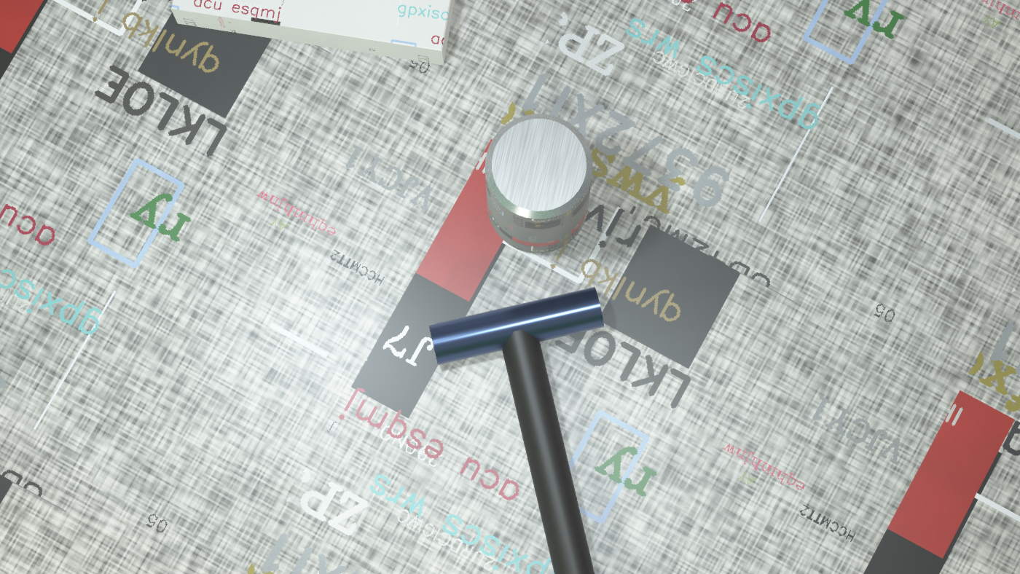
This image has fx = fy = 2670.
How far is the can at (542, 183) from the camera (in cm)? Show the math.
Actual size ~ 6.4 cm
Opposite edges: (486, 183), (590, 183)
Apparent size = 590 - 486 = 104 px
Distance = focal length * actual size / apparent size = 2670 * 6.4 / 104 = 164.3 cm
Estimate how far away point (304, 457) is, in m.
1.724
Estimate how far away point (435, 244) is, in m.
1.748
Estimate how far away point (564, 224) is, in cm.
166.9
